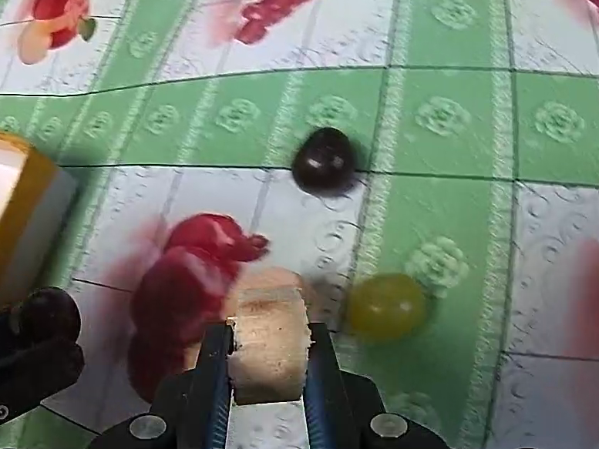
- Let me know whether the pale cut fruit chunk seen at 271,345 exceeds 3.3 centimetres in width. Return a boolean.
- false
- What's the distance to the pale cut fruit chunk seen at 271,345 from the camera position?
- 11.0 centimetres from the camera.
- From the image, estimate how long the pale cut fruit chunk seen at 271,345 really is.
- I make the pale cut fruit chunk seen at 271,345 about 2.9 centimetres.
